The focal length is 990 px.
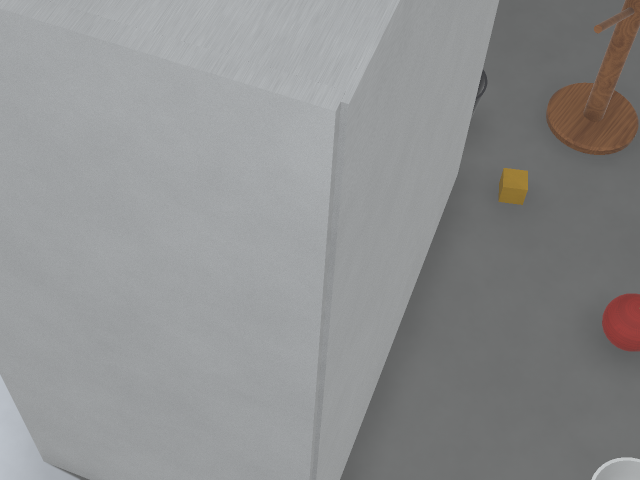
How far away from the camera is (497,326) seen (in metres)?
1.088

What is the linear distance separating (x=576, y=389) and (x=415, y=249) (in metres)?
0.244

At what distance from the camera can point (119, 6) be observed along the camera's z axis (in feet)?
1.473

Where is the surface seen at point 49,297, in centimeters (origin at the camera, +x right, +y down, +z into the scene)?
(-18.3, 3.9, 67.0)

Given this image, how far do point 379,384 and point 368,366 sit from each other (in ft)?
0.525

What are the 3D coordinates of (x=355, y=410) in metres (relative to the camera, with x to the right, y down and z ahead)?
(0.032, 0.156, 0.904)

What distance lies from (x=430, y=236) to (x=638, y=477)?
343mm

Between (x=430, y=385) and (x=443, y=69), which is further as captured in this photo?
(x=430, y=385)

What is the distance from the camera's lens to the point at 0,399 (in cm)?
101.7

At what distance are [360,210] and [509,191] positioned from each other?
0.654 m

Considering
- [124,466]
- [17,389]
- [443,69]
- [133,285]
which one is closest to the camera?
[133,285]

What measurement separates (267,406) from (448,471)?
371 mm

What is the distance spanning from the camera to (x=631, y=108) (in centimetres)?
126.2

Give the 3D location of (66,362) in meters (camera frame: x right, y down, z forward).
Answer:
(-0.192, 0.093, 0.752)

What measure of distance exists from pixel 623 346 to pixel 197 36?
29.30 inches

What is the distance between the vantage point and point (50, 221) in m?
0.585

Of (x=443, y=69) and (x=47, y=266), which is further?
(x=443, y=69)

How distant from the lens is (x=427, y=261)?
113.4 cm

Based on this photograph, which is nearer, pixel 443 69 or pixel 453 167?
pixel 443 69

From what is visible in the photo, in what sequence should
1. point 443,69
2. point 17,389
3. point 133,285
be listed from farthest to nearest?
point 17,389, point 443,69, point 133,285

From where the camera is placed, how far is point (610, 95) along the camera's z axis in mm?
1211

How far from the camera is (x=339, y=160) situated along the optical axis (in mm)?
452

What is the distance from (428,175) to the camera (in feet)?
2.814
